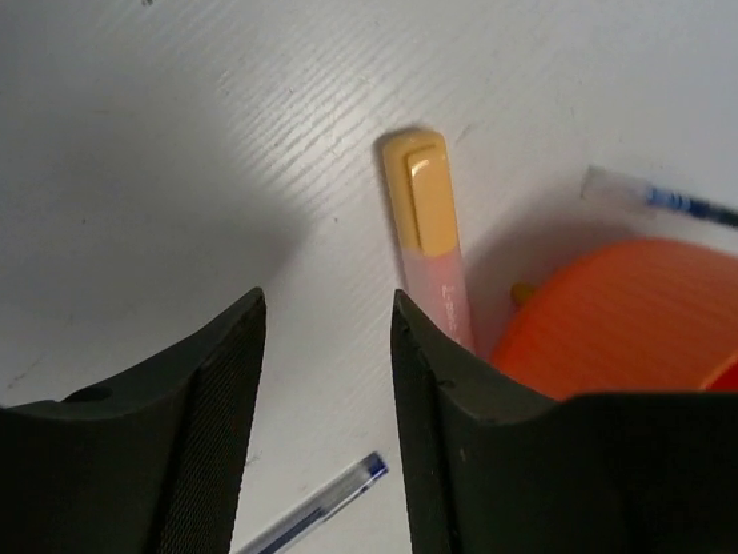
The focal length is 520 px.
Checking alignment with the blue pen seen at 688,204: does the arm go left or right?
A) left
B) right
B
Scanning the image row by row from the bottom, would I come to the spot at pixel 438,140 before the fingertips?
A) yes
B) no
B
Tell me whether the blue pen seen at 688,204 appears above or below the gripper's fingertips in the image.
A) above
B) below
A
